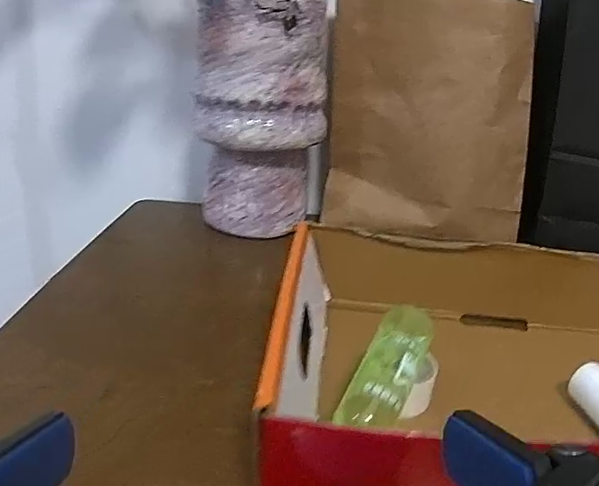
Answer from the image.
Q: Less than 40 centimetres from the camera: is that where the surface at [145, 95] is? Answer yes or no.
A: No.
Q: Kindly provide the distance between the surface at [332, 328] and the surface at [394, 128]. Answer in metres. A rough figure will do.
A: About 0.24 metres.
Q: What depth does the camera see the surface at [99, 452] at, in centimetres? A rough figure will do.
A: About 29 centimetres.
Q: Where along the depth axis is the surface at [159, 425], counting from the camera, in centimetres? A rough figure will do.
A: About 32 centimetres.
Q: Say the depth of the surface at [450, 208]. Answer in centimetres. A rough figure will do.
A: About 57 centimetres.
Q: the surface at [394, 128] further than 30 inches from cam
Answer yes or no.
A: No.
